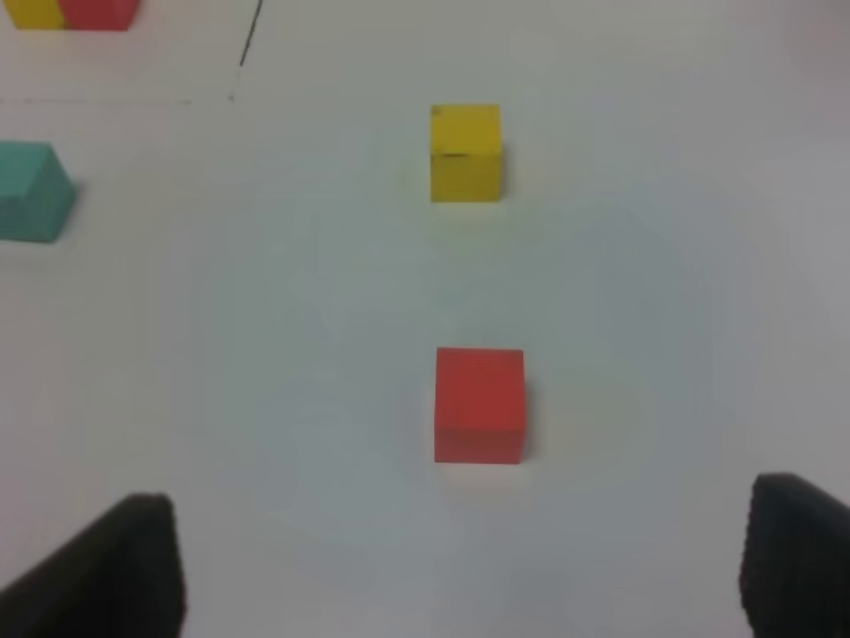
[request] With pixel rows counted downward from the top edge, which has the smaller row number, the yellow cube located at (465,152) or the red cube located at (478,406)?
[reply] the yellow cube
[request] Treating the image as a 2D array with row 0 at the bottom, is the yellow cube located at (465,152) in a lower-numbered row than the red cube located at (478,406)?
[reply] no
